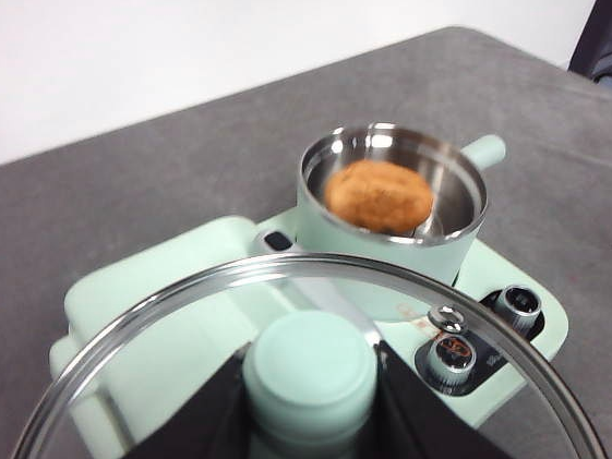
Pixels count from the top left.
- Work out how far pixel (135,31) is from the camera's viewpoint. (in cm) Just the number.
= 63.4
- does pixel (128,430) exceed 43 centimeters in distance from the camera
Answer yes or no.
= no
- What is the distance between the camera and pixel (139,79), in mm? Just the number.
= 672
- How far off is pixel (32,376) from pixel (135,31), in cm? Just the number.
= 43.3
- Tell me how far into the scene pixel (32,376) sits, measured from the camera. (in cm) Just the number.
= 41.4
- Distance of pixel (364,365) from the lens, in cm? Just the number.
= 10.2
